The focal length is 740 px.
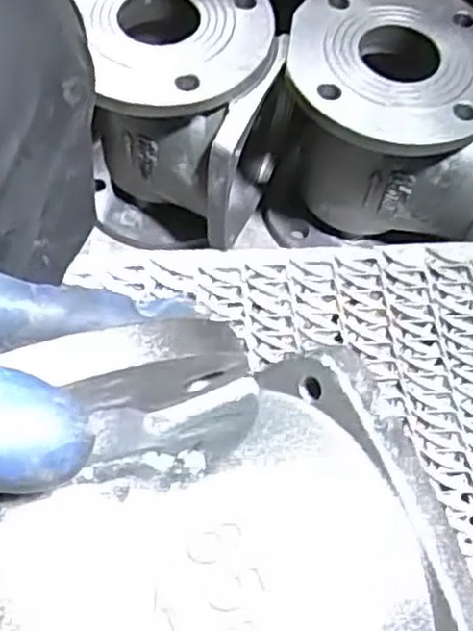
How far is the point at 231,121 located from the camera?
55.9 cm

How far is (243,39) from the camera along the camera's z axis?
22.30 inches

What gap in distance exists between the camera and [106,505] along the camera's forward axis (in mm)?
227

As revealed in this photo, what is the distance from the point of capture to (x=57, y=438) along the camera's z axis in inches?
7.46

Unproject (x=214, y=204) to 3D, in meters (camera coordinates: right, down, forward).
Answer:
(-0.017, -0.090, 0.595)

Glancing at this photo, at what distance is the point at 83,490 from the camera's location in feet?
0.74

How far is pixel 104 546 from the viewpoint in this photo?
0.22 m

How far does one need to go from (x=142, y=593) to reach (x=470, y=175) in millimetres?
449

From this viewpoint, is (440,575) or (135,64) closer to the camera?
(440,575)

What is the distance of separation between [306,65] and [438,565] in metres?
0.41

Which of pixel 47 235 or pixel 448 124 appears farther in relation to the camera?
pixel 448 124

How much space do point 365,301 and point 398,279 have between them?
27mm

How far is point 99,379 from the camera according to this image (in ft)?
0.71

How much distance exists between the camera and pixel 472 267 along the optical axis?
1.560 ft

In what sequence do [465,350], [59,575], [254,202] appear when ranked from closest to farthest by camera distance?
[59,575] < [465,350] < [254,202]

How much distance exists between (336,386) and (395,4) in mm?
419

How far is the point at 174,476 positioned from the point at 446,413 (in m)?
0.24

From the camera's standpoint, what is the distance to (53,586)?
0.22m

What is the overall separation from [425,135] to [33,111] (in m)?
0.33

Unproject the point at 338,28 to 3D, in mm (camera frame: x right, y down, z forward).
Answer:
(81, -227, 580)

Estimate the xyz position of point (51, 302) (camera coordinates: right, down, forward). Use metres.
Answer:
(-0.057, -0.004, 0.230)

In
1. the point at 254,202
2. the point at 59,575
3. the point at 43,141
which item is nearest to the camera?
the point at 59,575

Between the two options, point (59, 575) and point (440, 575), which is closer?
point (59, 575)
